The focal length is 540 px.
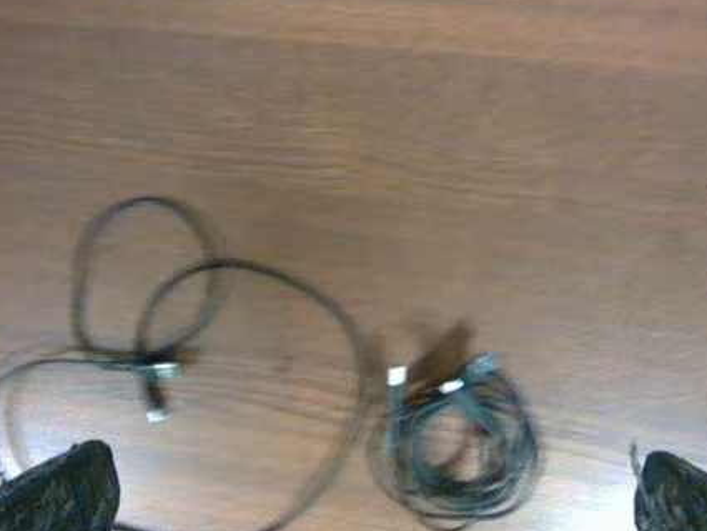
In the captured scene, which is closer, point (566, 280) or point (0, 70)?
point (566, 280)

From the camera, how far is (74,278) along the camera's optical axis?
1.362 feet

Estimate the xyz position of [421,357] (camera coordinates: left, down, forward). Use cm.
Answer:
(-4.9, 6.5, 38.0)

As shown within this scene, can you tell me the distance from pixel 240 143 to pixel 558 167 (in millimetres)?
228

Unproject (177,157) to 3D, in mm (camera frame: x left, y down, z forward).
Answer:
(130, -80, 407)

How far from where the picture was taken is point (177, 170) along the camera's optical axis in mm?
407

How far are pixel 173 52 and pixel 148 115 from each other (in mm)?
50

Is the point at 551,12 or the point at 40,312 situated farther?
the point at 40,312

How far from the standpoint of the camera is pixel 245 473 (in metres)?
0.394

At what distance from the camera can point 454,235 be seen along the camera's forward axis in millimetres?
379

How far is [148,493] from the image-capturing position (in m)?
0.403

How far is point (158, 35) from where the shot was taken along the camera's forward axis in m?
0.411

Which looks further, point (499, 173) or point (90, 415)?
point (90, 415)

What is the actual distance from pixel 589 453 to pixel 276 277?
0.253 metres

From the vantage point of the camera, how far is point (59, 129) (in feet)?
1.377

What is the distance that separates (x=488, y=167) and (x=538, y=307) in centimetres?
10.4

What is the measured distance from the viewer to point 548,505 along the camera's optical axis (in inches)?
14.41

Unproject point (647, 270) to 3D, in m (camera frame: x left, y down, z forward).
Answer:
(-0.204, 0.003, 0.361)

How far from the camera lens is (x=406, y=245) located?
383 millimetres

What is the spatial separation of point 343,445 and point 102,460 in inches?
12.25

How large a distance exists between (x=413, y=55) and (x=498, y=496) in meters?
0.317
